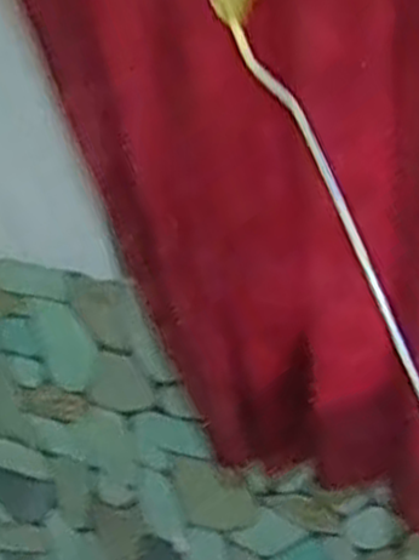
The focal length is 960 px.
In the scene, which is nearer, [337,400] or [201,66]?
[201,66]

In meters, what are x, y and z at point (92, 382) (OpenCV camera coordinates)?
(-0.179, 0.159, 1.508)

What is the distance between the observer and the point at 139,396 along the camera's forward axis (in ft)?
4.799

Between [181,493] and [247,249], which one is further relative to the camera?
[181,493]

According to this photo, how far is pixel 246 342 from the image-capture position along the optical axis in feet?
3.891

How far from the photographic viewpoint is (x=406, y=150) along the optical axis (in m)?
0.926

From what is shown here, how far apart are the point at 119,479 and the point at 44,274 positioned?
39.0 centimetres

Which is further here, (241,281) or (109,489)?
(109,489)

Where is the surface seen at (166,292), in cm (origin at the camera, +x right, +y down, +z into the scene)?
(-5.1, 1.6, 117.5)

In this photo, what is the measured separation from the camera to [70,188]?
1393 mm

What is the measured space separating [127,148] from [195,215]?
10.1cm

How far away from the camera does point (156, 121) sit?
104.8cm

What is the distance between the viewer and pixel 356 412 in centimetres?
119.8

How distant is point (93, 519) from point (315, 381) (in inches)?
26.58

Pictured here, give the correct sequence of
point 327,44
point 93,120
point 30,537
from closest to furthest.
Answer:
point 327,44 < point 93,120 < point 30,537

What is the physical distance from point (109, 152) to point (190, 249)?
0.454 feet

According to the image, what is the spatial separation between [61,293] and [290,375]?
1.255 ft

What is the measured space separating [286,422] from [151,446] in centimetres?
35.1

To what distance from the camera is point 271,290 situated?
113.0 cm

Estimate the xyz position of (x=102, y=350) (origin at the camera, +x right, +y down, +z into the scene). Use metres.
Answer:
(-0.156, 0.105, 1.435)

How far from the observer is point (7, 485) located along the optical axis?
1766mm

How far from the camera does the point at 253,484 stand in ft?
4.751

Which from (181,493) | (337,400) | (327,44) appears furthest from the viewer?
(181,493)
